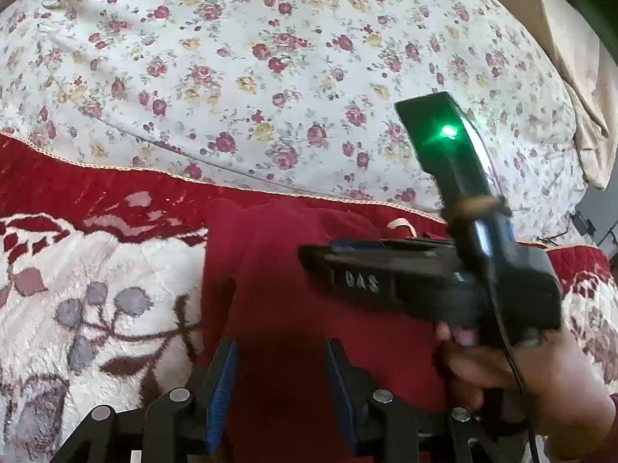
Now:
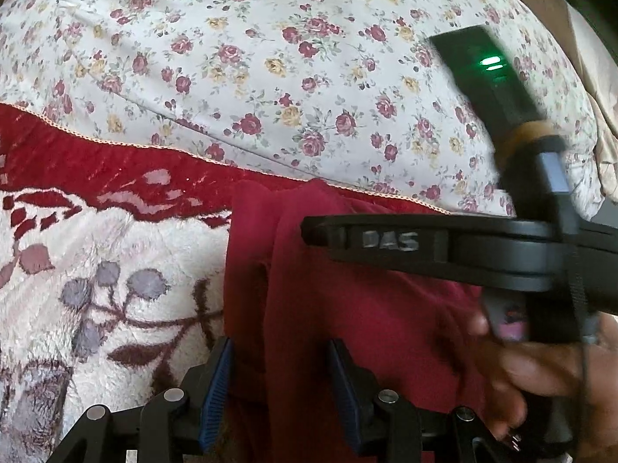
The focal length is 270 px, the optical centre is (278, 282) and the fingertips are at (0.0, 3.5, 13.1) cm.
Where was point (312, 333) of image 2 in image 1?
[284, 336]
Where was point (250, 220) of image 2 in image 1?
[224, 238]
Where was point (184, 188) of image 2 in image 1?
[164, 209]
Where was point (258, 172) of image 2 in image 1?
[235, 188]
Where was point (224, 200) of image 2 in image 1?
[201, 218]
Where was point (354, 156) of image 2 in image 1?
[327, 167]
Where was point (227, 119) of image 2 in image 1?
[203, 139]
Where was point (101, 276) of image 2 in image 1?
[90, 296]
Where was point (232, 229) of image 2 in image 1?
[208, 247]
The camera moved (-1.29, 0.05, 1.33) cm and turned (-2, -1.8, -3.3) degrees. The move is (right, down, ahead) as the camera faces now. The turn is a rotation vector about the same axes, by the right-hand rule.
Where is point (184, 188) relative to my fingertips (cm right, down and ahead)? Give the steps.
In image 1: (164, 209)
Lens distortion: too large to triangulate
Depth ≈ 23.5 cm
Right of the camera ≈ -9.0 cm
Down from the camera ≈ -9.0 cm
From the fingertips = (right, down, depth) − fingertips = (-9.0, -9.0, 23.5) − (0.0, 3.5, 13.1) = (-9.0, -12.5, 10.4) cm
Between the fingers? no
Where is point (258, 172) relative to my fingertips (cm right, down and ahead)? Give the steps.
In image 1: (235, 188)
Lens distortion: small
With the camera's turn undone = (235, 188) rotated by (2, 1.8, 3.3) degrees = (249, 176)
Disparity in x = 249 − 258 = -9 px, too small to triangulate
Depth ≈ 29.7 cm
Right of the camera ≈ -2.4 cm
Down from the camera ≈ -13.0 cm
From the fingertips = (right, down, depth) − fingertips = (-2.4, -13.0, 29.7) − (0.0, 3.5, 13.1) = (-2.4, -16.5, 16.6) cm
Between the fingers? no
